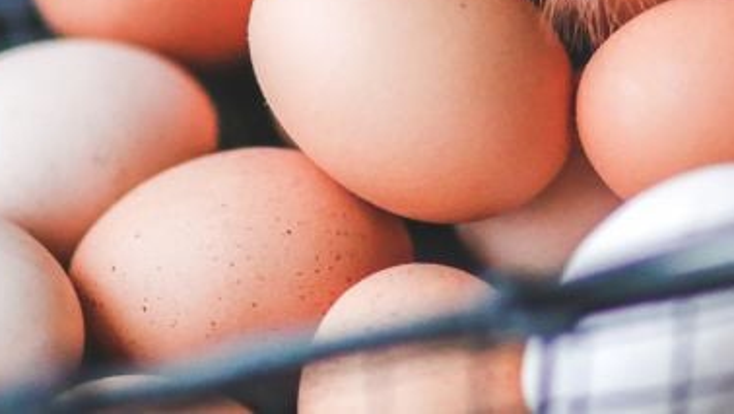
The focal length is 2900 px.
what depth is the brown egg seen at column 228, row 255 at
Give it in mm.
Approx. 482 mm.
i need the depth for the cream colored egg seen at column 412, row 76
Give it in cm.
Approx. 47.2 cm.
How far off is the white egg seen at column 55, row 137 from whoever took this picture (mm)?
Approx. 513 mm.
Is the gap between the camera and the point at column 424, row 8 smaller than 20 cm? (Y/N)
N.
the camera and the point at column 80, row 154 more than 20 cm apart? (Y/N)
Y.
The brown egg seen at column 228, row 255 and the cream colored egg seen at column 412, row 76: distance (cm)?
Approx. 4.4 cm.
